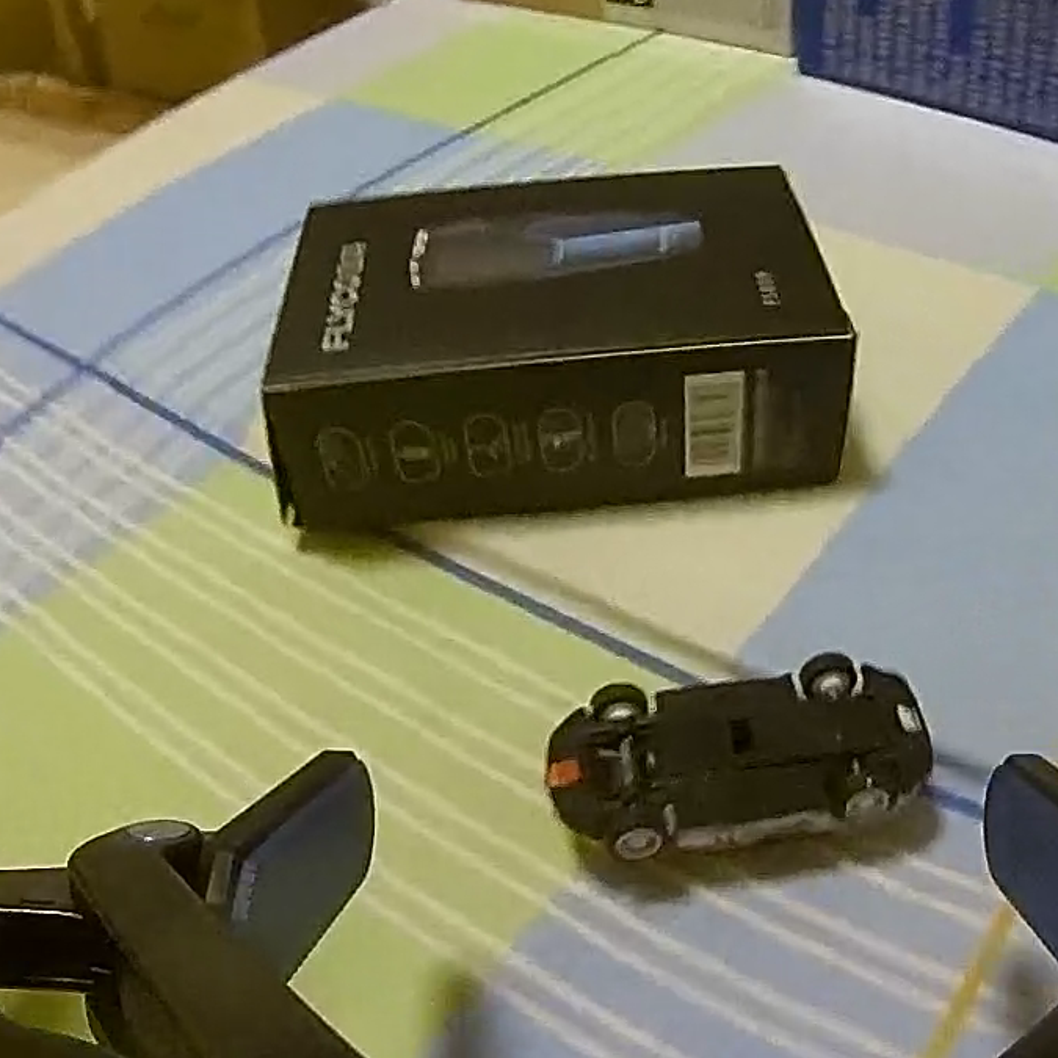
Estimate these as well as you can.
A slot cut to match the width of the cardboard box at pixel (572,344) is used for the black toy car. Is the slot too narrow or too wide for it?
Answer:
Too wide
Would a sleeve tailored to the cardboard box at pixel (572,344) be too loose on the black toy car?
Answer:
Yes
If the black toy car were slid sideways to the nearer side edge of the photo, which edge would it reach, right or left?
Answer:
Right
